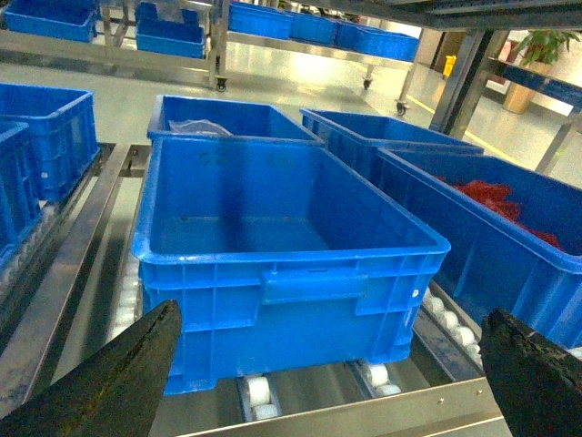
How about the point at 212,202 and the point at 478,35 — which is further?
the point at 478,35

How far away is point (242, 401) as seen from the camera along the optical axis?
1.257 feet

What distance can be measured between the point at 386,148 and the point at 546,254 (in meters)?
0.46

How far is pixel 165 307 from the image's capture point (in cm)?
9.0

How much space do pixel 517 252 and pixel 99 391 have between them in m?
0.54

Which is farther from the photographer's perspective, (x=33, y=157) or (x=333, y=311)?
(x=33, y=157)

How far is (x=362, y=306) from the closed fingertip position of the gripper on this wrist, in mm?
306

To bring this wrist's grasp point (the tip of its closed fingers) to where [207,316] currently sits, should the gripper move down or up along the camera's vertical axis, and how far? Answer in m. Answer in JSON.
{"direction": "down", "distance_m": 0.061}

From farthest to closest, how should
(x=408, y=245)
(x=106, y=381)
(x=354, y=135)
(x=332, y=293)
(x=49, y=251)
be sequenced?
(x=354, y=135) → (x=49, y=251) → (x=408, y=245) → (x=332, y=293) → (x=106, y=381)

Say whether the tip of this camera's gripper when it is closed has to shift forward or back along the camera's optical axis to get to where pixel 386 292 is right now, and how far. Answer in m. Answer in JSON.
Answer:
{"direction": "forward", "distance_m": 0.294}

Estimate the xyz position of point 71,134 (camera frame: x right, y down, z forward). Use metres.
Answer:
(-0.488, -0.197, 0.766)

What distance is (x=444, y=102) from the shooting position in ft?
3.62

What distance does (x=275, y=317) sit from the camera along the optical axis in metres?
0.36

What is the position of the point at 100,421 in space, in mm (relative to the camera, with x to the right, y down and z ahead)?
(-36, 35, 64)

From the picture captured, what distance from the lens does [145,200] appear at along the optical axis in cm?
39.0

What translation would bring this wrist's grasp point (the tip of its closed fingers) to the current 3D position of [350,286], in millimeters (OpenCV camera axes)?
(41, 36, 257)

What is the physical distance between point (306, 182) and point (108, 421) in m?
0.72

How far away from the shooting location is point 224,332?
35.5 cm

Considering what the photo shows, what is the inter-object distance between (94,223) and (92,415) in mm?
658

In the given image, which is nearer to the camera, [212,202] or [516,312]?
[516,312]

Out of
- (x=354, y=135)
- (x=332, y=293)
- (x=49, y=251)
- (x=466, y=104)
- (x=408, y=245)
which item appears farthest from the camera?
(x=466, y=104)

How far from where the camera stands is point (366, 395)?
42.8 centimetres

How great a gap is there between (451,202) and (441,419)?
1.114 ft

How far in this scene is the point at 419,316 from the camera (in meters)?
0.54

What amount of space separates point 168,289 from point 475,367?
0.39m

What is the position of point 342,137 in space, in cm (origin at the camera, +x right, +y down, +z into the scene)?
(10.9, -22.5, 92.1)

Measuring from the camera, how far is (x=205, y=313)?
1.105ft
